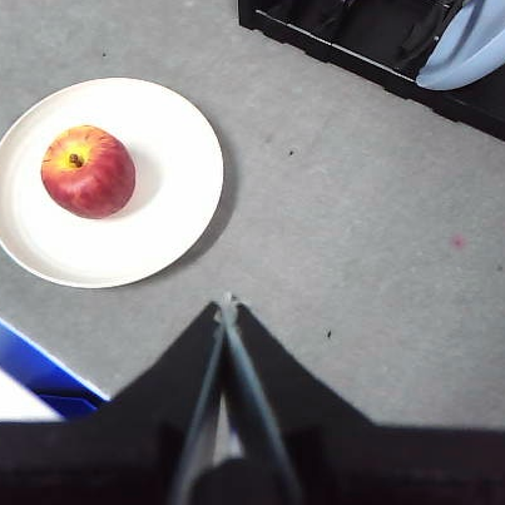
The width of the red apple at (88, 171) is 7.5 centimetres.
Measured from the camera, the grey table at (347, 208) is 48.5 centimetres away.
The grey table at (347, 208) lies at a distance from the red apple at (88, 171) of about 21.8 centimetres.
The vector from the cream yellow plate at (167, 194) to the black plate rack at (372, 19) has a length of 27.6 centimetres.
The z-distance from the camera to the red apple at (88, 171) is 43.1 centimetres.
